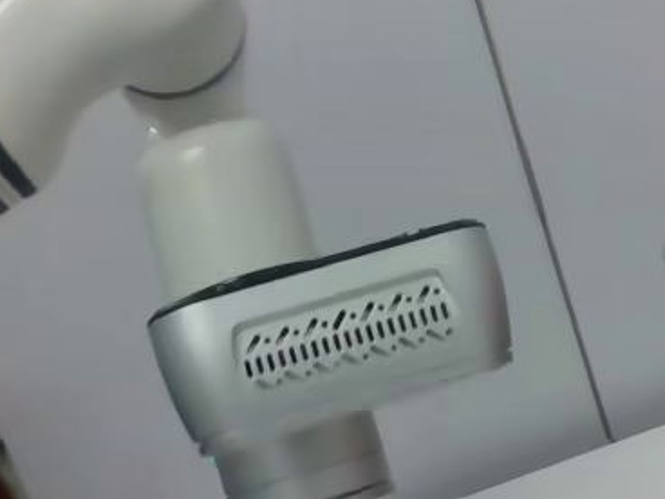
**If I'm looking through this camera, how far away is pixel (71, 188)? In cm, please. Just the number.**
70.9

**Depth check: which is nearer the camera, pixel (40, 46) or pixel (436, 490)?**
pixel (40, 46)

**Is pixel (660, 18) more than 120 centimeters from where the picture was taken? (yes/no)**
No.

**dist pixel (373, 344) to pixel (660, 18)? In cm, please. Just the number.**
45.5

